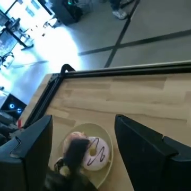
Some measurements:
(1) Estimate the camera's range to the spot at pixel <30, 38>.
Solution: about 453.7 centimeters
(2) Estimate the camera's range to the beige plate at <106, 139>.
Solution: about 45.0 centimeters
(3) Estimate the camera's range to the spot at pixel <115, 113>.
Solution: about 51.2 centimeters
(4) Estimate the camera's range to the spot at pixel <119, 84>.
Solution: about 56.8 centimeters
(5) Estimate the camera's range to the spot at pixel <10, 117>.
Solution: about 187.4 centimeters
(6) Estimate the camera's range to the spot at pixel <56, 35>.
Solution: about 365.9 centimeters
